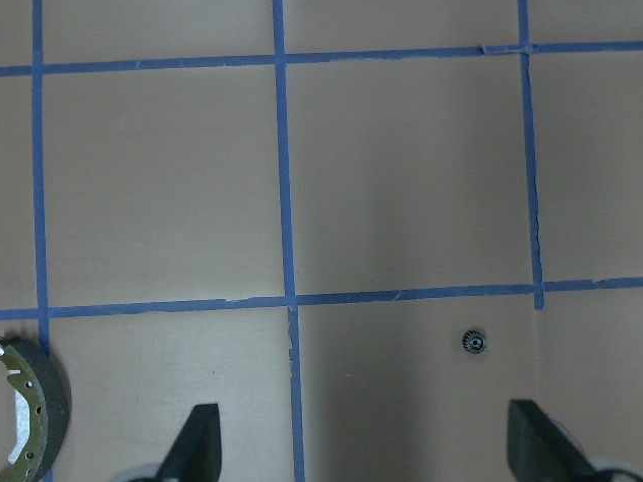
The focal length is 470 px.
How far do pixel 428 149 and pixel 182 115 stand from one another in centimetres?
24.6

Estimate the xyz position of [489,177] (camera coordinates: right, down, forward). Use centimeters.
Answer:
(16.7, -6.3, 46.8)

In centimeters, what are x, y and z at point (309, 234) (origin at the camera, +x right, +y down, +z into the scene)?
(-1.2, -0.7, 46.4)

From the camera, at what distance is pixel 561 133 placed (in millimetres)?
470

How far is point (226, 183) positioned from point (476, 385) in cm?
31.5

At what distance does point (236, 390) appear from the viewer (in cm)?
45.7

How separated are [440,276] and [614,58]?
0.283 metres

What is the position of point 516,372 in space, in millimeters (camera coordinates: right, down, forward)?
(190, 129, 459)

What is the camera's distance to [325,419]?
1.497 ft

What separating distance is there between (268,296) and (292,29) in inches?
10.51

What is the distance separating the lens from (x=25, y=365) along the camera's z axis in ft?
1.413

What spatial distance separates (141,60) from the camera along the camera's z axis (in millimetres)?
471

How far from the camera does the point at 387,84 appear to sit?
471mm

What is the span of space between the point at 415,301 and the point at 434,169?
0.434ft

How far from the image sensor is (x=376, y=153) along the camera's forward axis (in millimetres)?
468

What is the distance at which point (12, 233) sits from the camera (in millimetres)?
462

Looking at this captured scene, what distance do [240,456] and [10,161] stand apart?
0.366m

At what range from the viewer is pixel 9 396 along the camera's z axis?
45.5cm
